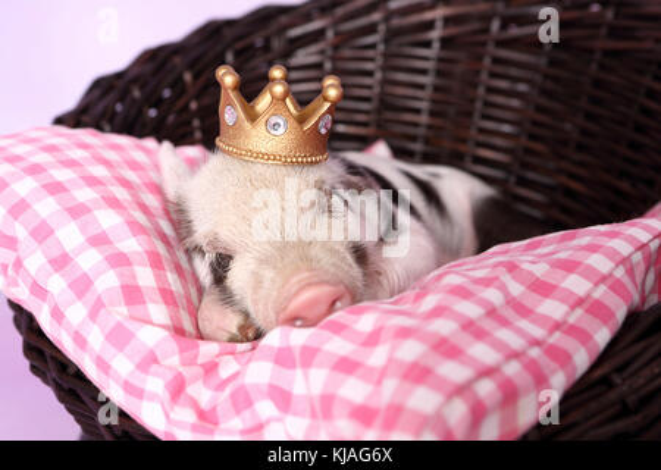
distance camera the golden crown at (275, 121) 46.4 centimetres
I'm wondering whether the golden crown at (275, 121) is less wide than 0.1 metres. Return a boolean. true
